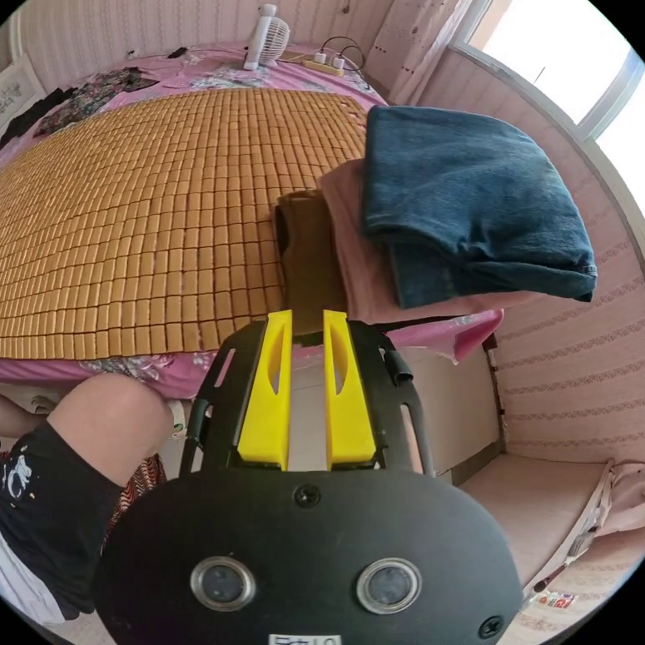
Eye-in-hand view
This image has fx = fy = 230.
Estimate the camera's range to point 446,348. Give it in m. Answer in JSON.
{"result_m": 0.650}

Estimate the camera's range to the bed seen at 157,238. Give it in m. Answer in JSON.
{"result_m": 0.293}

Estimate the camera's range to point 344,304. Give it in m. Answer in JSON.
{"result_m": 0.264}

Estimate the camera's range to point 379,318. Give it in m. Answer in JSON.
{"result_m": 0.233}

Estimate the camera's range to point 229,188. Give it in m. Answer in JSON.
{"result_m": 0.348}

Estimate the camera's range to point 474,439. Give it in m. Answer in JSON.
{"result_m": 0.970}

